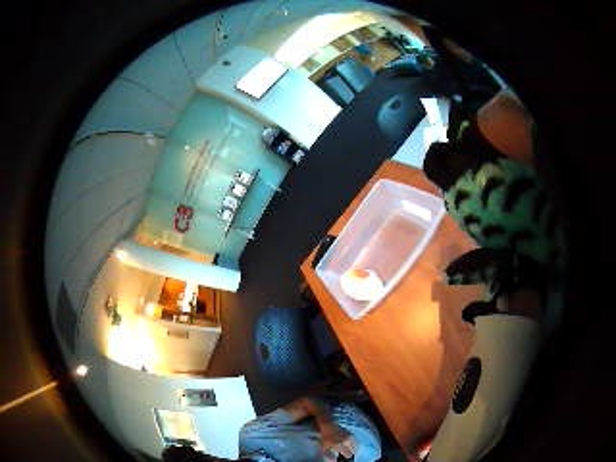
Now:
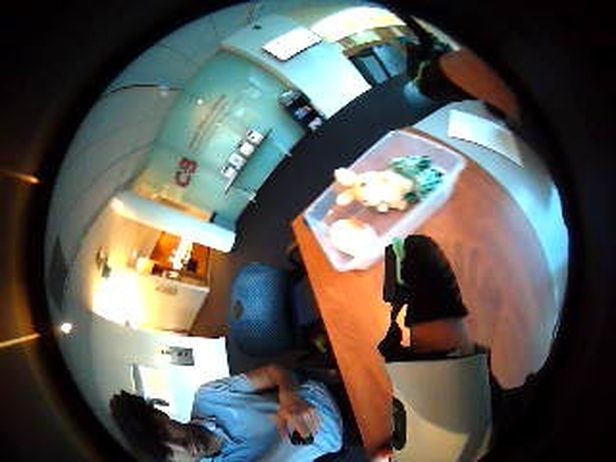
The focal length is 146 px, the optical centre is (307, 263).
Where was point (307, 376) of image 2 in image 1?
[338, 401]
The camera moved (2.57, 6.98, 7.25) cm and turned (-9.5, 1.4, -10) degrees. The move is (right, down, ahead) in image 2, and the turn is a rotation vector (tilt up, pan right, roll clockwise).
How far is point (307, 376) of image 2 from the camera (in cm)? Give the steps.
Match in image 1: (338, 401)
Lens distortion: too large to triangulate
Depth by eye ≈ 48.9 cm
